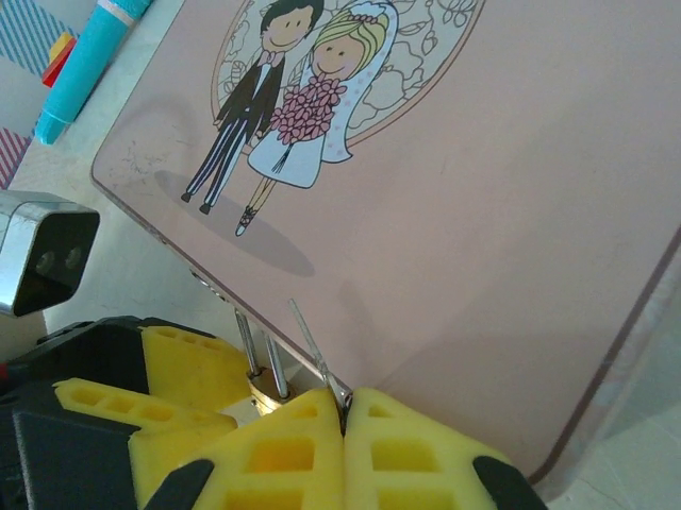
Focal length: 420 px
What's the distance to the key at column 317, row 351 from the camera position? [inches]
4.2
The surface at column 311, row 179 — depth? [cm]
13.0
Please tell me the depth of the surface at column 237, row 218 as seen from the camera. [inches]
5.6
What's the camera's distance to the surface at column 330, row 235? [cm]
11.9
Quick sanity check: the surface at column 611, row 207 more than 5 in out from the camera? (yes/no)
no
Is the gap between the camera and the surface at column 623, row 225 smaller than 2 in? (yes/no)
no
